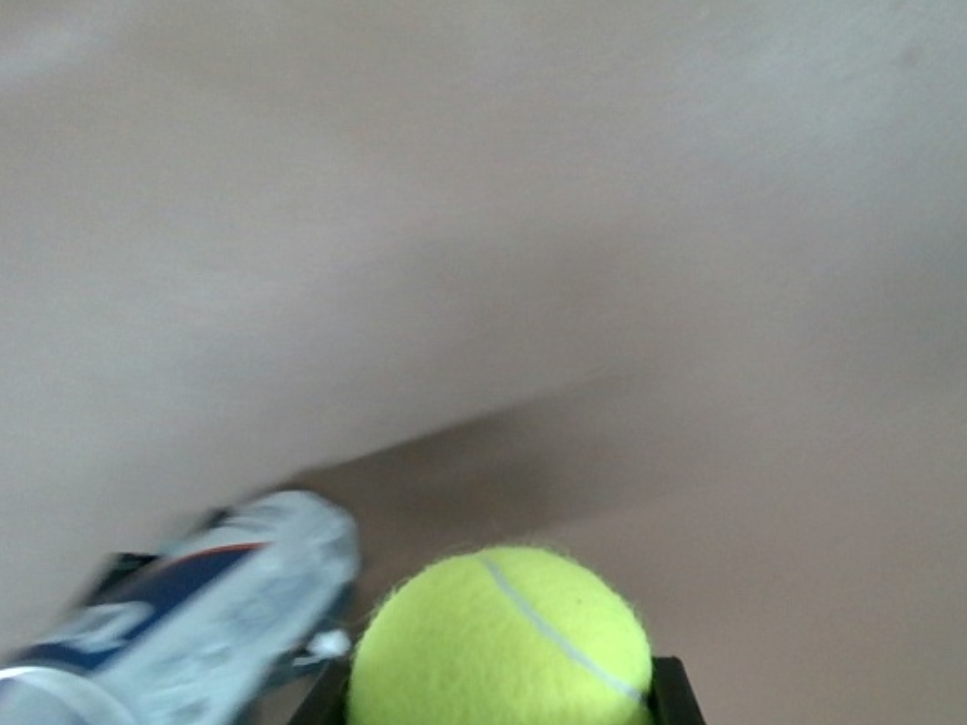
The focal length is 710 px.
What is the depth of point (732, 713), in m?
0.453
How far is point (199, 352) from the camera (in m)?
0.408
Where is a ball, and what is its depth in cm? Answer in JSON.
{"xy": [501, 711], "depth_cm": 11.9}
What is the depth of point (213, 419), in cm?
42.1
